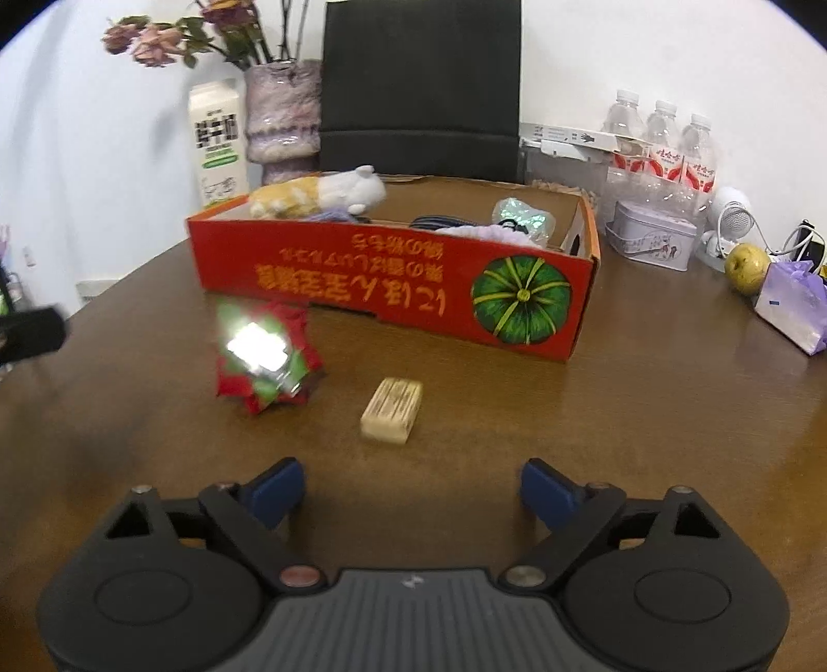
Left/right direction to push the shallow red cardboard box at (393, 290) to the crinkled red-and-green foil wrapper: left.
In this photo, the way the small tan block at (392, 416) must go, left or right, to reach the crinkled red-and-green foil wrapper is left.
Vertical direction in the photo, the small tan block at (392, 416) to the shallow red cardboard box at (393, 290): up.
